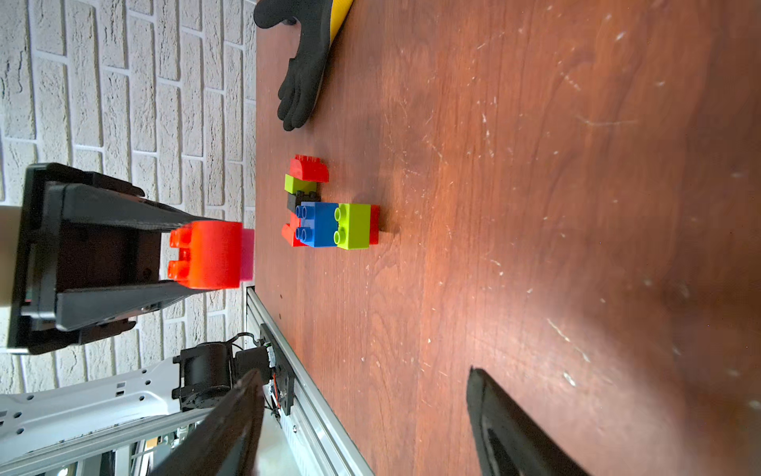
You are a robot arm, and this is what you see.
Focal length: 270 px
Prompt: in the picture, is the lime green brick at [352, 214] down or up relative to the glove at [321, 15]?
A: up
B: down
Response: B

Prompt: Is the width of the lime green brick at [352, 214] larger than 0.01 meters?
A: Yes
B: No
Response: A

